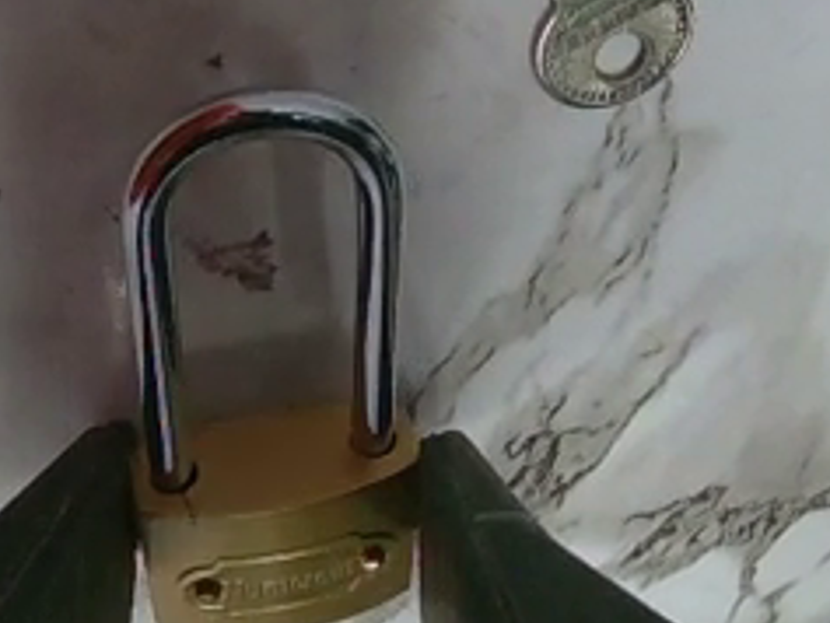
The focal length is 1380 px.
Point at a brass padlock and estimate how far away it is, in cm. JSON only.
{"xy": [281, 523], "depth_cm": 13.7}
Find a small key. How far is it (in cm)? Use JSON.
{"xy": [618, 22], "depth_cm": 13.1}
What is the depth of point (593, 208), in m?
0.14
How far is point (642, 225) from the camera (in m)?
0.15
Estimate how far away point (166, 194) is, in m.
0.13
